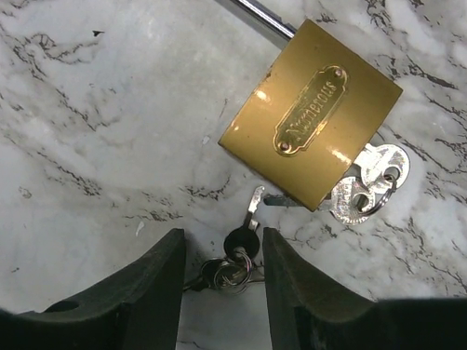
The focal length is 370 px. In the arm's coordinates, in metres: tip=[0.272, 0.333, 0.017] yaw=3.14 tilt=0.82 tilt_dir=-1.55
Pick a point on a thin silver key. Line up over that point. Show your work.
Thin silver key: pixel (383, 162)
Where the gripper would land: (224, 236)
Offset right in the image ≈ 0.065 m
Offset up in the image ≈ 0.030 m
Image right, in the arm's axes = (cos(yaw), sin(yaw)) = (cos(3.14), sin(3.14)) = (-1.000, 0.002)
Image up, in the arm's axes = (-sin(yaw), cos(yaw)) = (-0.002, -1.000)
Move = offset right × image right + offset up × image up = 0.065 × (-1.000, 0.002) + 0.030 × (-0.002, -1.000) = (-0.065, -0.030) m
Target = tip + move = (0.272, 0.333) + (-0.065, -0.030) = (0.207, 0.303) m
Distance to move = √((-0.065)² + (-0.030)²) = 0.072 m
Lined up before moving (within 0.02 m)? 0.072 ≥ 0.02, so no
